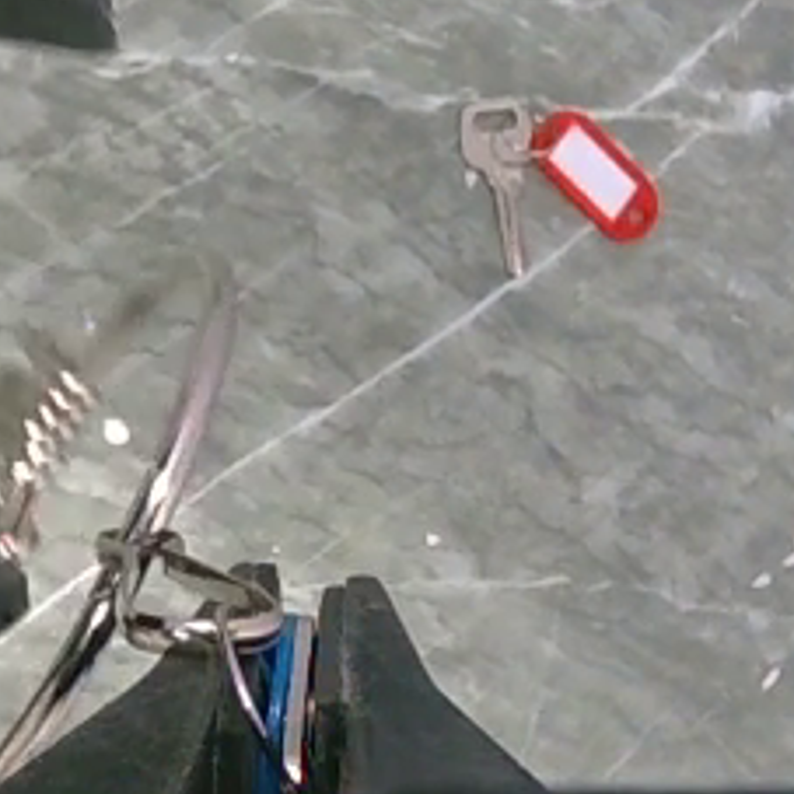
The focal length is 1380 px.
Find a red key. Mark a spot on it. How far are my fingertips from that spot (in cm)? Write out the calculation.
Where the fingertips would meet: at (333, 586), depth ≈ 14.9 cm
Red key: at (582, 159), depth ≈ 42.1 cm
Ahead = object depth - fingertip depth = 42.1 - 14.9 = 27.2 cm
Right of the fingertips ≈ 7.0 cm
Down from the fingertips ≈ -10.0 cm
Distance = √(ahead² + right² + down²) = √(27.2² + 7.0² + (-10.0)²) = 29.8 cm
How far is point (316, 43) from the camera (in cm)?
39.4
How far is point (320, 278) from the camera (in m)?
0.393
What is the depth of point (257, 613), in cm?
12.5
